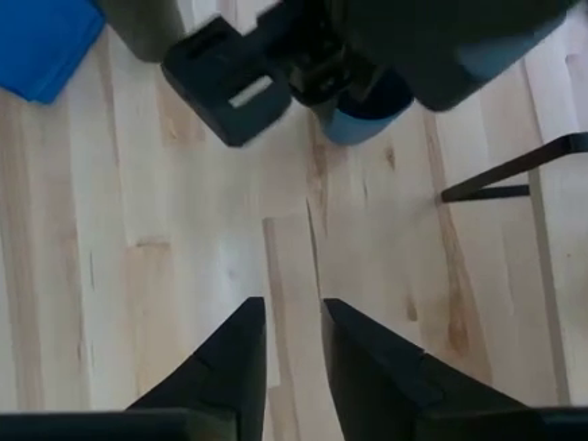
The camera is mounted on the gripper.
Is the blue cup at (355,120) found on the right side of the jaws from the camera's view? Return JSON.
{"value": true}
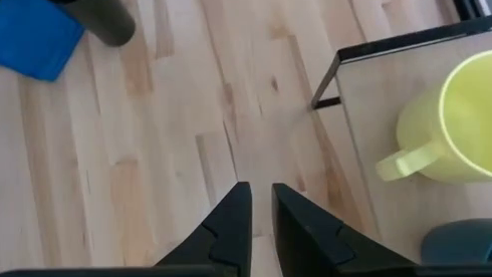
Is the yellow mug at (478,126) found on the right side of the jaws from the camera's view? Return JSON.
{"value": true}
